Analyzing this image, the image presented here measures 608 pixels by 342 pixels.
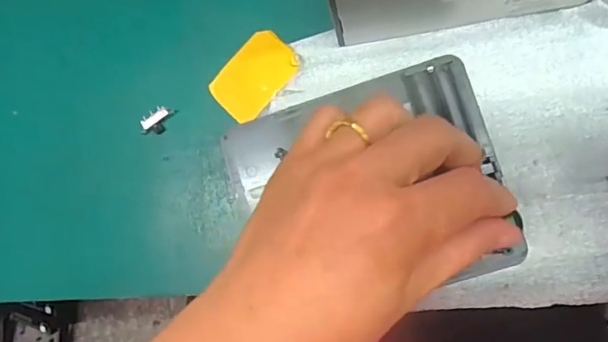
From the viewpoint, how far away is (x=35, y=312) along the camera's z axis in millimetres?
972

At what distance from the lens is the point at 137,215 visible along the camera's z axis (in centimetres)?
37.2

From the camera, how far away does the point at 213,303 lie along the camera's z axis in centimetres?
18.9

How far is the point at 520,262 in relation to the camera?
24.6 cm

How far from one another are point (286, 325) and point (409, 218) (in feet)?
0.184

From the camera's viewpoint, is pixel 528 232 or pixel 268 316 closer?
pixel 268 316

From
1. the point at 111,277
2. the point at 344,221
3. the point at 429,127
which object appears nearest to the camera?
the point at 344,221

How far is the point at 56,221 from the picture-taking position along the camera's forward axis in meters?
0.337

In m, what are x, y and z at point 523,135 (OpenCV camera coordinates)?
(0.111, -0.018, 0.251)

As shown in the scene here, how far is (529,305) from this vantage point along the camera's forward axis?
23.9 cm

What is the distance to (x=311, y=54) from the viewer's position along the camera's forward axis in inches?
10.48

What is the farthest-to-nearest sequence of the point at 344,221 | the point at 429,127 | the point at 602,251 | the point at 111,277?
the point at 111,277
the point at 602,251
the point at 429,127
the point at 344,221

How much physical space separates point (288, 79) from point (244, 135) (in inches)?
1.54

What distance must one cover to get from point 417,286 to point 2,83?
0.940 ft

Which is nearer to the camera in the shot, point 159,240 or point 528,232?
point 528,232

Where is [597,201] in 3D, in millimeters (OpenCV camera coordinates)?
(142, 15, 240)

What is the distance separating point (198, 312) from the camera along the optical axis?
0.625 feet

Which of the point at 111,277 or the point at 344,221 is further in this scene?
the point at 111,277

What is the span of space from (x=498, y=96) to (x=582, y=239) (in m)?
0.081

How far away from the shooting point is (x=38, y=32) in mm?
325

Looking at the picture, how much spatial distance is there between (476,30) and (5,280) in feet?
1.044

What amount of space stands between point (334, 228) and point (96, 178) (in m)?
0.244

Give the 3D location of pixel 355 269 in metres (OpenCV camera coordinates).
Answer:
(0.017, 0.033, 0.165)
